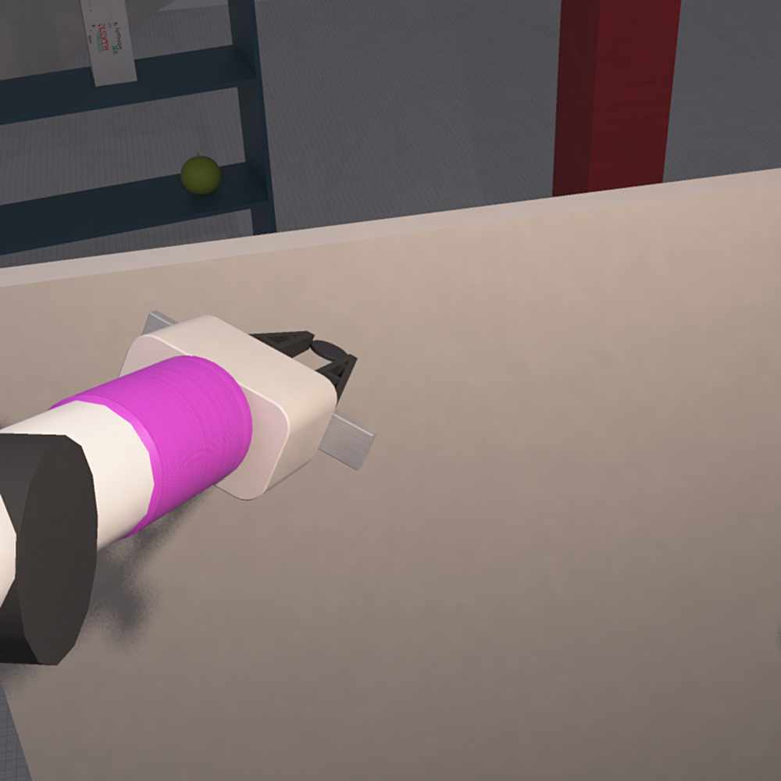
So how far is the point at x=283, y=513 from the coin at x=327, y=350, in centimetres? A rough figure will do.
24 cm
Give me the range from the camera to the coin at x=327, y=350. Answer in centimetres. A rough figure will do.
57 cm
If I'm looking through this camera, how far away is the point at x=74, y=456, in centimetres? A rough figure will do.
33 cm
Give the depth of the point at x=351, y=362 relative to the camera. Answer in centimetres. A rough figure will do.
56 cm
